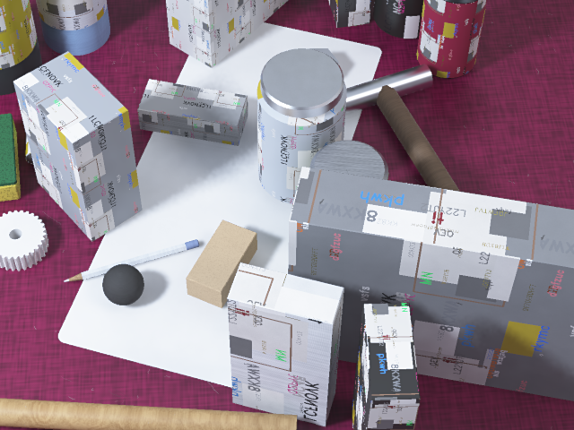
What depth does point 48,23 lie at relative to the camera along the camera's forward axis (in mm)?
1374

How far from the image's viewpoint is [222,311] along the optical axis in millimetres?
1207

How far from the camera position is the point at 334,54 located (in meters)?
1.409

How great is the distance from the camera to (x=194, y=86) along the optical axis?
4.523 feet

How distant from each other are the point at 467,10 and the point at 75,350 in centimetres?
52.8

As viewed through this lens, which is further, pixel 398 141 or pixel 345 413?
pixel 398 141

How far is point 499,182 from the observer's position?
4.277ft

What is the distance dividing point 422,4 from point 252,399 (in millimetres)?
501

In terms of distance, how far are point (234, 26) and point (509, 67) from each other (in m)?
0.310

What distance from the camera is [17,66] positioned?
134.6 centimetres

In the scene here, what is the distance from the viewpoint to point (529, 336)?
1.080m

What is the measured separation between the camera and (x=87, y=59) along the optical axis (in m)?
1.402

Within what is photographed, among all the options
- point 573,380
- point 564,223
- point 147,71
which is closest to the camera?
point 564,223

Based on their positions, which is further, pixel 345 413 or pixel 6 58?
pixel 6 58

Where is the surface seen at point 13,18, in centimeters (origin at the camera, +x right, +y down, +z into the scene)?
(-28.2, -20.3, 129.6)

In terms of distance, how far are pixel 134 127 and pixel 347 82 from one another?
0.239 meters

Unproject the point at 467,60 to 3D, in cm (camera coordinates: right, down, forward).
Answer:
(19.7, -16.9, 136.9)

